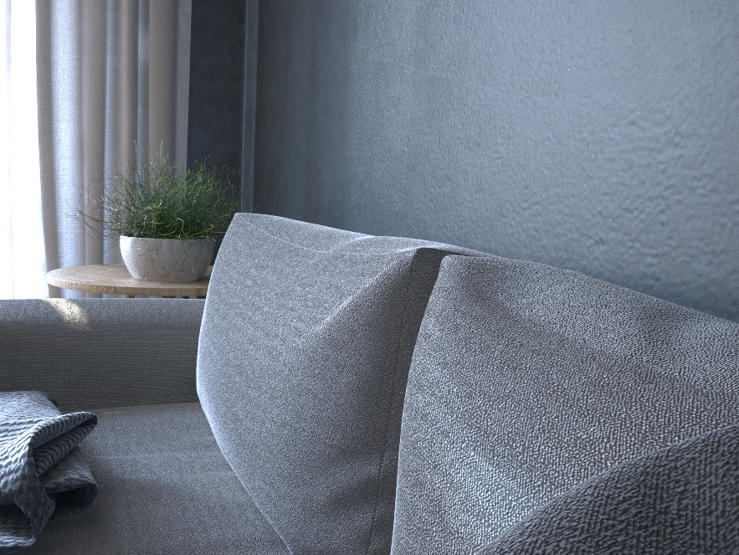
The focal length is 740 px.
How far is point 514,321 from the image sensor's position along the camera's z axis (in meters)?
0.54

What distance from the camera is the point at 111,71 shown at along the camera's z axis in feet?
8.15

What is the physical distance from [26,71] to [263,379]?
6.38 ft

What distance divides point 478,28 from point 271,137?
1.35 meters

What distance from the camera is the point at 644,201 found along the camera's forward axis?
0.84 m

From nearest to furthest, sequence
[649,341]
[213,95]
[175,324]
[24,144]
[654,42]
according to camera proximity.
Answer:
1. [649,341]
2. [654,42]
3. [175,324]
4. [24,144]
5. [213,95]

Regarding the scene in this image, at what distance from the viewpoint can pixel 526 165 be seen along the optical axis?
1057 mm

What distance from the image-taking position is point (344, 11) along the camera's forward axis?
1.78 meters

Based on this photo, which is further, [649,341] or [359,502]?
[359,502]

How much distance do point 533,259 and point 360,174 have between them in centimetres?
71

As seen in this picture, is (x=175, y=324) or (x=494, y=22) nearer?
(x=494, y=22)

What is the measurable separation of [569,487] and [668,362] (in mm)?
113

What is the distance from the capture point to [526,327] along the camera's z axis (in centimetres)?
53

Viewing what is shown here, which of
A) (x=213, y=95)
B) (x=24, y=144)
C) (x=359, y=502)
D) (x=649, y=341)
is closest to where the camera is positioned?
(x=649, y=341)

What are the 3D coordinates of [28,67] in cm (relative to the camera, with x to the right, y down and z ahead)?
(-110, -68, 236)

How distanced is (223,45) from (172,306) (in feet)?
5.12

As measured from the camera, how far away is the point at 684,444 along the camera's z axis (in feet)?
0.98

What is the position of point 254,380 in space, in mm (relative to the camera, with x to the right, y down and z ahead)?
(-141, 125, 899)

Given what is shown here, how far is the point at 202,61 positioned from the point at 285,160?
0.76 metres

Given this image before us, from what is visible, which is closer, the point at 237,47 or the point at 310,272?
the point at 310,272

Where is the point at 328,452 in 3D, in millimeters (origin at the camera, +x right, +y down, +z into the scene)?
(-42, 180, 762)

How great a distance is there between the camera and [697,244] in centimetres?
77

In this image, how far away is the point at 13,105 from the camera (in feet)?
7.74
